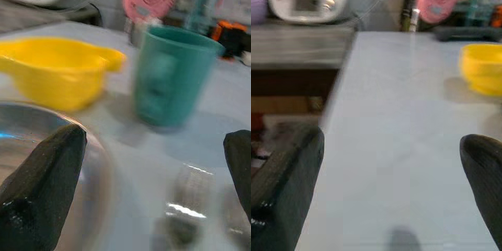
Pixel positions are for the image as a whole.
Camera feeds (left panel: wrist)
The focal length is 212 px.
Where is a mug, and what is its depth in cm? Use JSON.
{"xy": [172, 75], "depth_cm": 18.7}
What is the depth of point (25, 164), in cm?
6.5
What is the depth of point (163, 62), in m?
0.18
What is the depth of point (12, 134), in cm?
17.5
